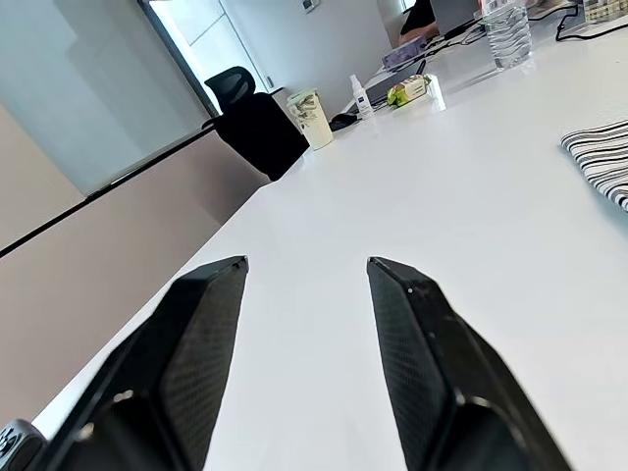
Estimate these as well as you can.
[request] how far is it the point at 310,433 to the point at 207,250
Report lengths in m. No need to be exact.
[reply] 0.50
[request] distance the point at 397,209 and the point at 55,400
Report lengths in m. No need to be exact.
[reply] 0.53
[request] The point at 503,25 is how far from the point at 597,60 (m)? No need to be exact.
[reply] 0.22
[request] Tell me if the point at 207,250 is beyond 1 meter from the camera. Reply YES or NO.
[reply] NO
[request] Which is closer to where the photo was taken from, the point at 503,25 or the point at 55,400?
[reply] point at 55,400
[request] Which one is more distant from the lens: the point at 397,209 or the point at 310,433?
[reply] point at 397,209
